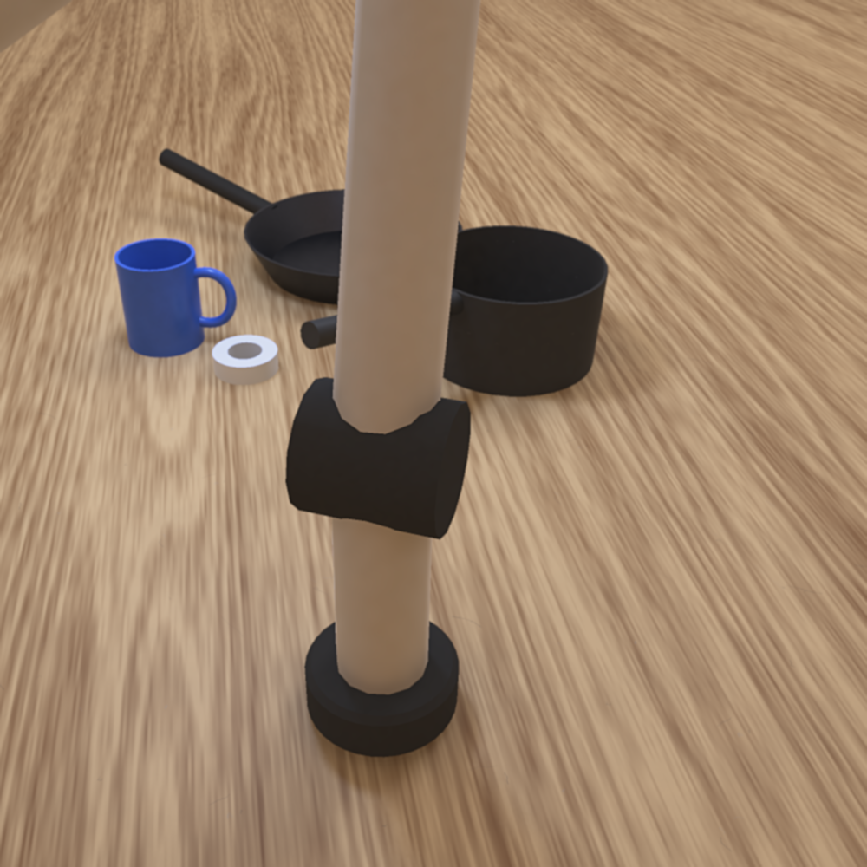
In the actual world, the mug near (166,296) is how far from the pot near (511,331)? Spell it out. thirty-two centimetres
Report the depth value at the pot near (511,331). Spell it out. eighty-six centimetres
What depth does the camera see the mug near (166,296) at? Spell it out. ninety-one centimetres
